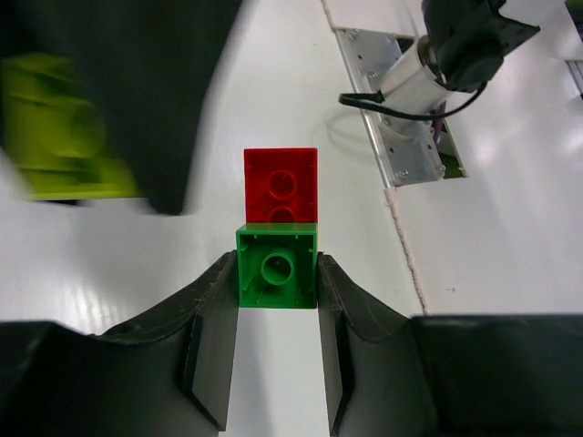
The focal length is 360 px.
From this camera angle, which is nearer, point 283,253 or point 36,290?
point 283,253

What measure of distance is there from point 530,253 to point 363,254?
25.6 centimetres

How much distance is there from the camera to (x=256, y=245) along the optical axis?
5.66 inches

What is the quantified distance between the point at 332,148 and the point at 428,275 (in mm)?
167

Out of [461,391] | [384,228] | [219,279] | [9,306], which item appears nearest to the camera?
[461,391]

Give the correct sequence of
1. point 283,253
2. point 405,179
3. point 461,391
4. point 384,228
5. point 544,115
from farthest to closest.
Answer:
point 544,115, point 405,179, point 384,228, point 283,253, point 461,391

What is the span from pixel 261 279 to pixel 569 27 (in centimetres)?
88.8

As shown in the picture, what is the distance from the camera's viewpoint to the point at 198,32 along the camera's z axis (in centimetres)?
7.8

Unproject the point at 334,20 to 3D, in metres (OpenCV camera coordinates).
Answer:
(0.048, -0.240, 0.428)

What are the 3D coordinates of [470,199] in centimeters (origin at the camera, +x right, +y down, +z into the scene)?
(21.6, -2.4, 43.6)

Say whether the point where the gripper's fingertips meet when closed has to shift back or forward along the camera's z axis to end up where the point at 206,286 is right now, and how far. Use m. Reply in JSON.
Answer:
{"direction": "back", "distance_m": 0.042}

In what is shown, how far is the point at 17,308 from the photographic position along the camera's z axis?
0.228 meters

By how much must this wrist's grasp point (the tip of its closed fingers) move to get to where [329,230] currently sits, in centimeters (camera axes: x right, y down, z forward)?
(3.9, -0.7, 19.2)

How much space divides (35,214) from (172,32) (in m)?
0.238

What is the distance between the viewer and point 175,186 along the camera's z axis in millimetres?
77

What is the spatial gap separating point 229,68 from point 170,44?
0.301m

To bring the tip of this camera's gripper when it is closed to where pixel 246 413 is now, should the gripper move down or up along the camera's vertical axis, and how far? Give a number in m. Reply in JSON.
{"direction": "down", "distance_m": 0.127}

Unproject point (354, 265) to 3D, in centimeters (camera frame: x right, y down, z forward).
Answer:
(5.7, 4.4, 34.2)

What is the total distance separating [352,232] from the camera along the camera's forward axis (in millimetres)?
352

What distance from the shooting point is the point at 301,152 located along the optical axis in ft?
0.505

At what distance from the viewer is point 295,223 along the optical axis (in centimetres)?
15.4

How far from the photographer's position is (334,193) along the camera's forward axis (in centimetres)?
35.6

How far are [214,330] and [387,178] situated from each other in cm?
32.3

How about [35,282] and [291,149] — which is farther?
[35,282]

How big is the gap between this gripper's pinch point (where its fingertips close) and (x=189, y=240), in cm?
15.7

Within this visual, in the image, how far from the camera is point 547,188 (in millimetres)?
511

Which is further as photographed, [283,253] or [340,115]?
[340,115]
